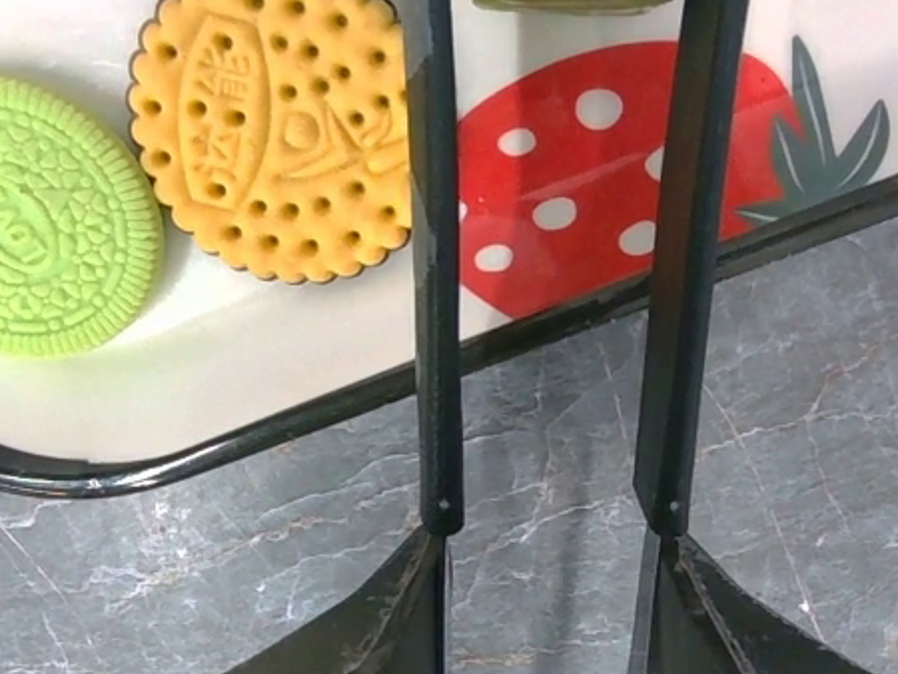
Operator: To put a marker next to the green macaron at pixel <8, 212> on the side nearest the yellow macaron at pixel <274, 120>, should it go on the right or left of the green macaron at pixel <8, 212> in the photo?
Robot: right
Operator: If the yellow macaron at pixel <274, 120> and the green macaron at pixel <8, 212> swapped places, which way would the yellow macaron at pixel <274, 120> have to move across the image, left or right?
Robot: left
